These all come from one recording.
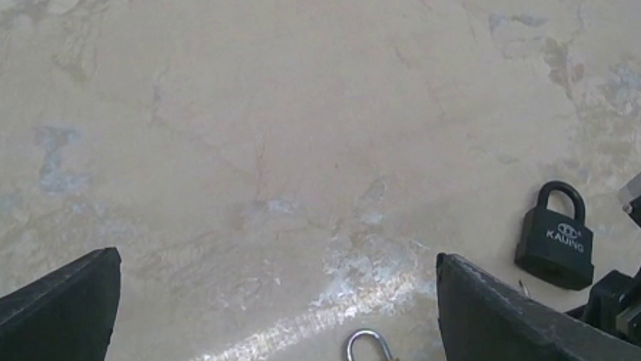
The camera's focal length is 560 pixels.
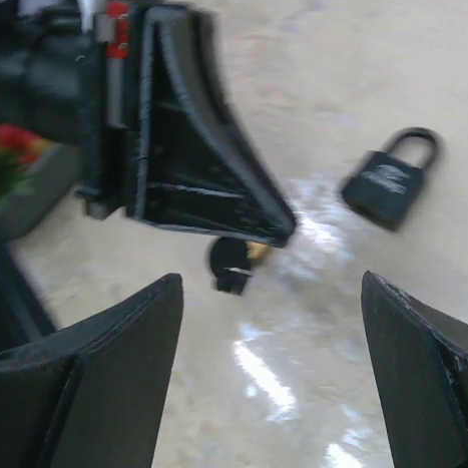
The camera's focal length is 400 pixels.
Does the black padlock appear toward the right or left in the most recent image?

right

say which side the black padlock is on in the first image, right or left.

right

